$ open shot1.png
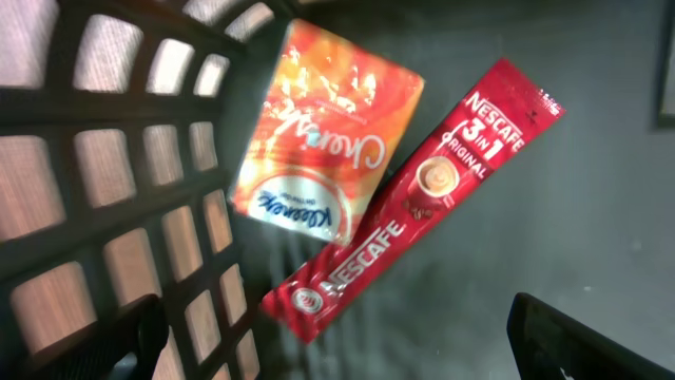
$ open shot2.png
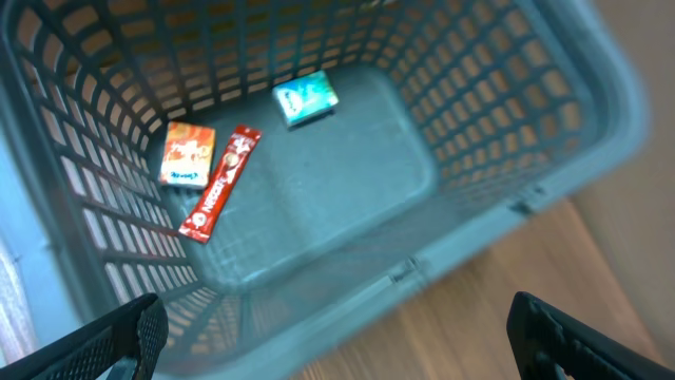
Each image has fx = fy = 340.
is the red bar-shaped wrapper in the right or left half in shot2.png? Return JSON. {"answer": "left"}
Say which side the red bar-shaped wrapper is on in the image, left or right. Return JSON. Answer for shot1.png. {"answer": "right"}
